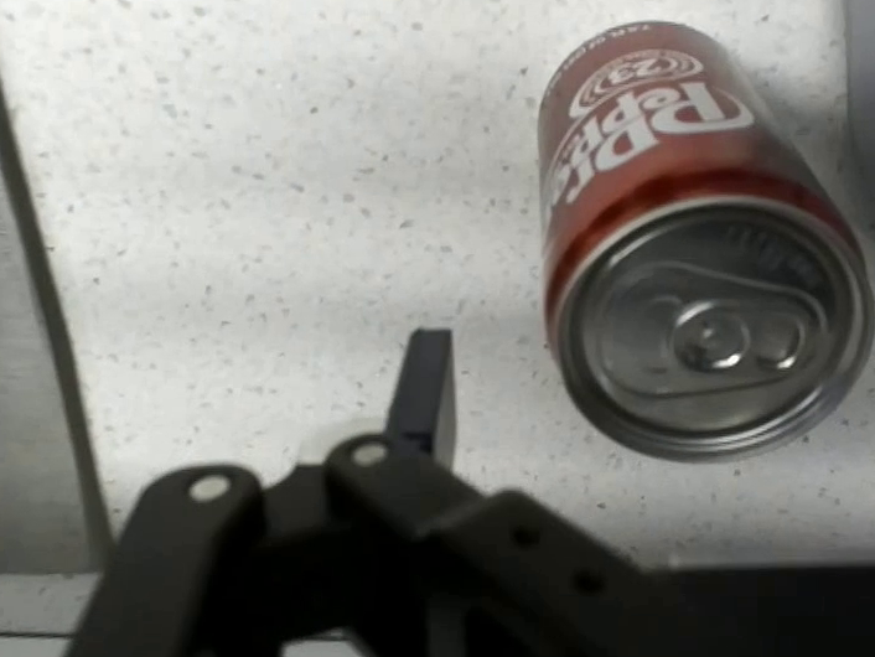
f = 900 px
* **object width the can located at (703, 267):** 5 centimeters
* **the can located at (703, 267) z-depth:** 15 centimeters
